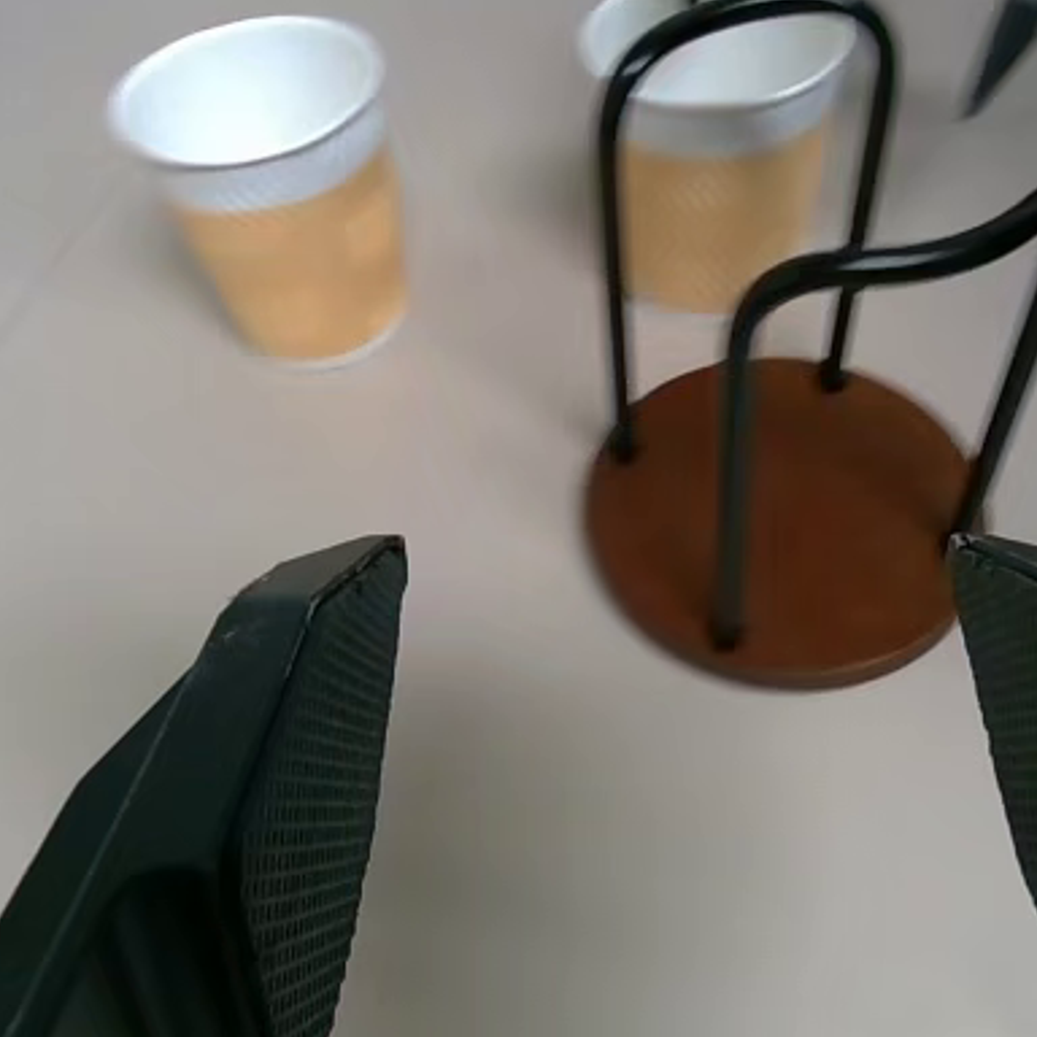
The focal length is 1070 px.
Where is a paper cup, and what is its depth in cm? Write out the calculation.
Location: (257, 122)
Opposite edges: (206, 29), (396, 325)
Apparent size = √((396 - 206)² + (325 - 29)²) = 352 px
True size ≈ 10.3 cm
Distance from the camera = focal length · true size / apparent size = 1070 · 10.3 / 352 = 31.3 cm
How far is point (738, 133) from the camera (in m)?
0.281
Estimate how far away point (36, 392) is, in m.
0.345
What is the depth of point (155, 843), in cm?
6.1
